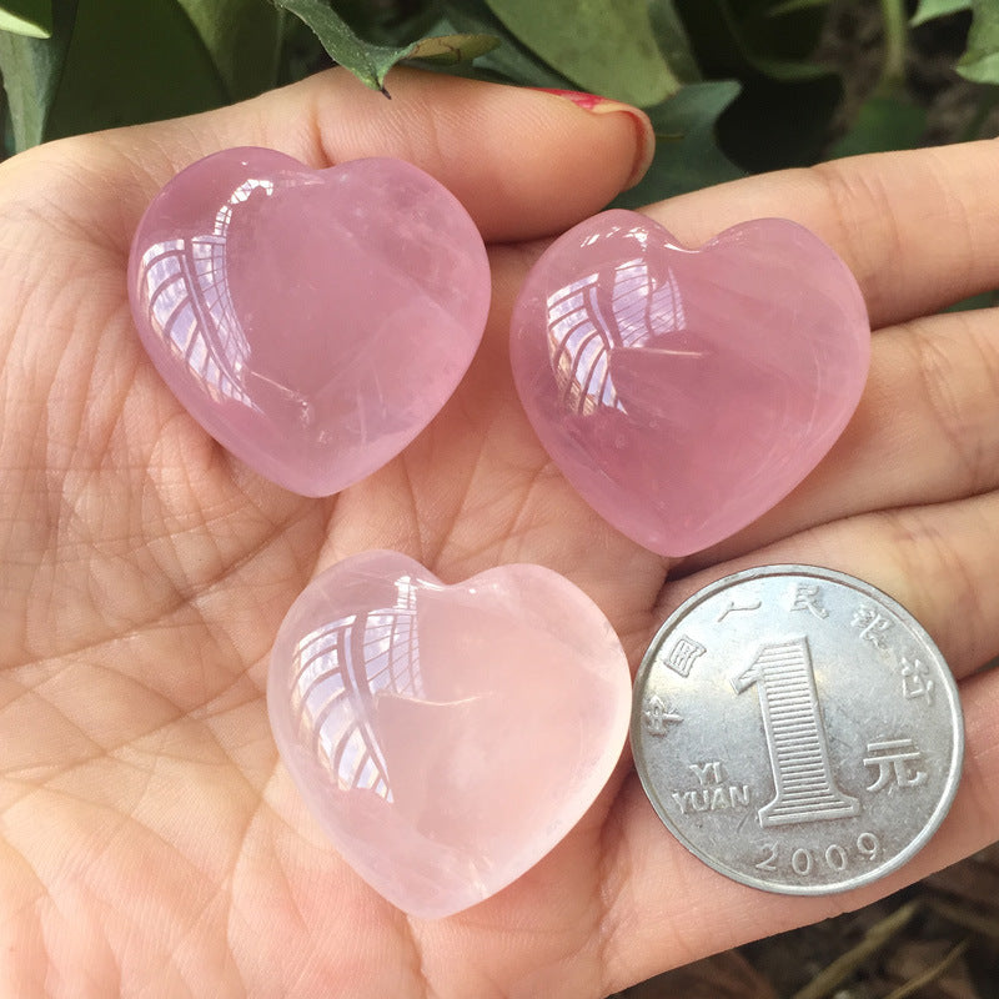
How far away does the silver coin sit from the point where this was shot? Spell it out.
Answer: one hundred thirty-two millimetres
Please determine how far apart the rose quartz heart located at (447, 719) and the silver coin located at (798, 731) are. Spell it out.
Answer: twenty-eight millimetres
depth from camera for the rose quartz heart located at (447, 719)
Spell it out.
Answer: one hundred twenty-four millimetres
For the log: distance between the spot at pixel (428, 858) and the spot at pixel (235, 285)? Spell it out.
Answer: forty-four millimetres
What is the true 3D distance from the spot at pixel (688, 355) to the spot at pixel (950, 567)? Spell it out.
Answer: twenty-eight millimetres
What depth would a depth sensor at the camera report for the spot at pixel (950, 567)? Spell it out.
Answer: one hundred thirty-seven millimetres
